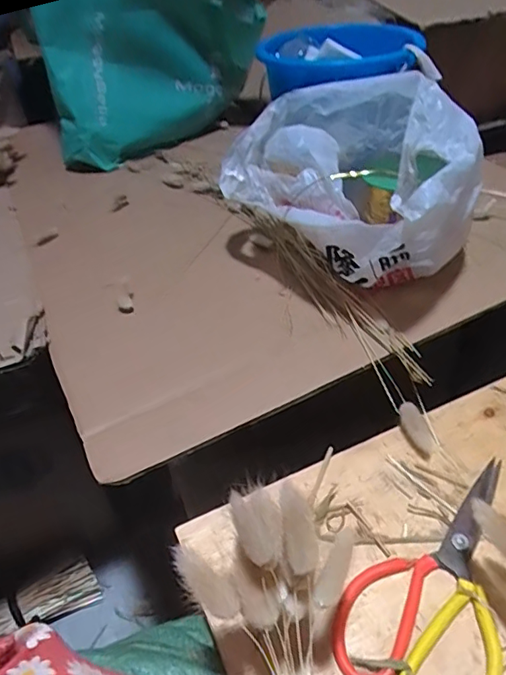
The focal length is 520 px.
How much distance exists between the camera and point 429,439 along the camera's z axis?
44.7 cm

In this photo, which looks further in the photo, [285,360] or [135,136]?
[135,136]

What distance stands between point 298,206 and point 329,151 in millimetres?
68

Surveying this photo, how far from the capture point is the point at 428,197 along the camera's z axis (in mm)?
432

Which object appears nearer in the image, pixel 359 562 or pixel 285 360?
pixel 359 562

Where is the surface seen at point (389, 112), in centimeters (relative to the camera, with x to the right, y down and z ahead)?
(15.2, -25.1, 58.3)

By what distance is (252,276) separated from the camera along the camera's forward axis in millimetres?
626

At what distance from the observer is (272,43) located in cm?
69.0

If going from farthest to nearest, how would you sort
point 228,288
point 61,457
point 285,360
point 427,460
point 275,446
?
point 61,457 → point 275,446 → point 228,288 → point 285,360 → point 427,460

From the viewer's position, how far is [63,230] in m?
0.731

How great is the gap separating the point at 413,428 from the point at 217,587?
24.2 cm

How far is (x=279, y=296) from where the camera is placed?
592 millimetres

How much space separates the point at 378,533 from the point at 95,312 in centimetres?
39.8

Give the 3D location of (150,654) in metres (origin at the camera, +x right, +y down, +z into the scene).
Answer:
(-0.074, 0.230, 0.378)

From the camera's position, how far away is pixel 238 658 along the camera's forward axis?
341 millimetres

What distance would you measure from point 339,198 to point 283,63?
0.247 meters

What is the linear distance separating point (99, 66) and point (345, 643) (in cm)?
86.0

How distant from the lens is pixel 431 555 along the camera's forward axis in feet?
1.233

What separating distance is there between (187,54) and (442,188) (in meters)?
0.629

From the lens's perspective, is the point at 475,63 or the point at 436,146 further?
the point at 475,63

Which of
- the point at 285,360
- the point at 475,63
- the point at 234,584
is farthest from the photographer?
the point at 475,63

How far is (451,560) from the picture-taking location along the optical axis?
1.211 feet

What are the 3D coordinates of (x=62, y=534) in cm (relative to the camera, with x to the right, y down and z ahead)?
(-33.1, 34.2, 90.6)
